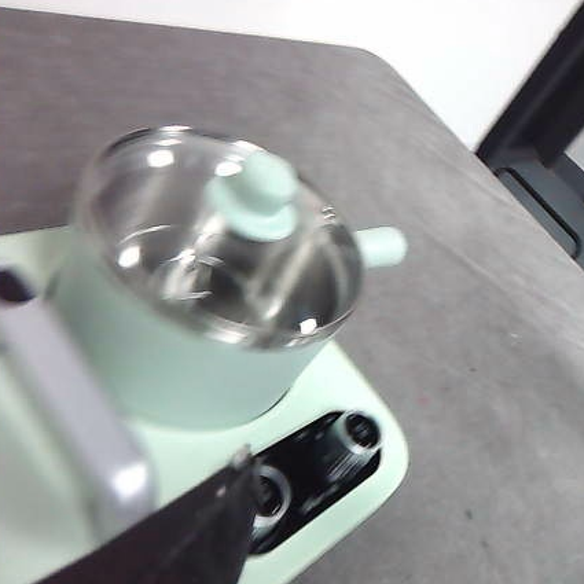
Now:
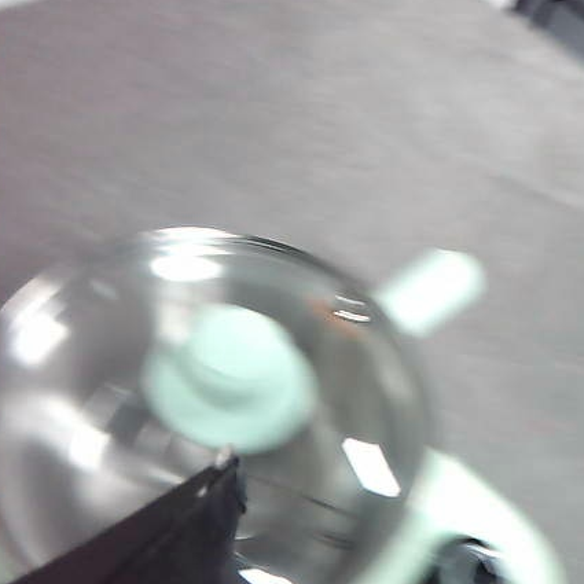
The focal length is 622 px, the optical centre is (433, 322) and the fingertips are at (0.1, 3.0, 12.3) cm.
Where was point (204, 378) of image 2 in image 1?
[243, 185]
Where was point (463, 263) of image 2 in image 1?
[401, 240]
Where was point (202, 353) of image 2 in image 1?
[246, 175]
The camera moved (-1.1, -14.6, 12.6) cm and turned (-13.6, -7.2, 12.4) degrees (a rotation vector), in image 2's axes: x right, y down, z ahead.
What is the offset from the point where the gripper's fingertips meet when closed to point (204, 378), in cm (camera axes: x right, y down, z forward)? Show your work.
Match in image 1: (243, 185)
Lens distortion: small
With the camera's turn undone = (243, 185) rotated by (13.6, 7.2, -12.4) degrees = (272, 67)
Shift in y = 67 − 378 = -311 px
Pixels from centre = 67 − 322 = -255 px
Depth = (focal length × move down − pixels from centre × move ahead) / shift = (622 × (-14.6) − (-255) × 12.6) / (-311) = (-9081.2 − (-3213)) / (-311) = -5868.2 / (-311) = 18.9 cm
Right of the camera = (x − centre x) × depth / focal length = (204 − 433) × 18.9 / 622 = -7.0 cm
Down from the camera = (y − centre y) × depth / focal length = (378 − 322) × 18.9 / 622 = 1.7 cm
Offset = (right, down, depth) − fingertips = (-7.0, 1.7, 18.9) − (0.1, 3.0, 12.3) = (-7.1, -1.3, 6.6) cm
Between the fingers? no
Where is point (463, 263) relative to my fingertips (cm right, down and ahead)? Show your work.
Match in image 1: (401, 240)
Lens distortion: small
With the camera's turn undone = (401, 240) rotated by (13.6, 7.2, -12.4) degrees = (445, 84)
Shift in y = 84 − 263 = -179 px
Pixels from centre = 84 − 322 = -238 px
Depth = (focal length × move down − pixels from centre × move ahead) / shift = (622 × (-14.6) − (-238) × 12.6) / (-179) = (-9081.2 − (-2998.8)) / (-179) = -6082.4 / (-179) = 34.0 cm
Right of the camera = (x − centre x) × depth / focal length = (463 − 433) × 34.0 / 622 = 1.6 cm
Down from the camera = (y − centre y) × depth / focal length = (263 − 322) × 34.0 / 622 = -3.2 cm
Offset = (right, down, depth) − fingertips = (1.6, -3.2, 34.0) − (0.1, 3.0, 12.3) = (1.5, -6.2, 21.7) cm
Between the fingers? no
